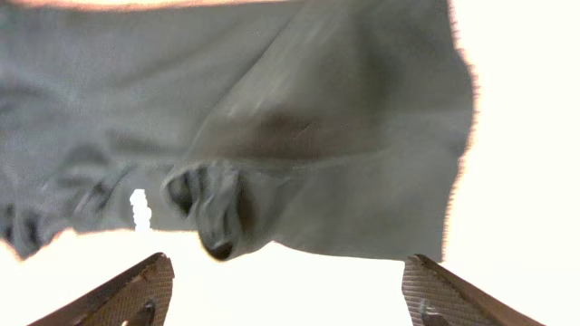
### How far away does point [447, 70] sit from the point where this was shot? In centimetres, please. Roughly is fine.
18 cm

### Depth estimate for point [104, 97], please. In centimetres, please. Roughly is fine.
22 cm

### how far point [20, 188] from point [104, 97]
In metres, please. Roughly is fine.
0.14 m

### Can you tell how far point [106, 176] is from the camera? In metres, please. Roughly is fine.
0.25 m

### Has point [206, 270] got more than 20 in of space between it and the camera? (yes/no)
no

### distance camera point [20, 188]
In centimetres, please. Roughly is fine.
27 cm

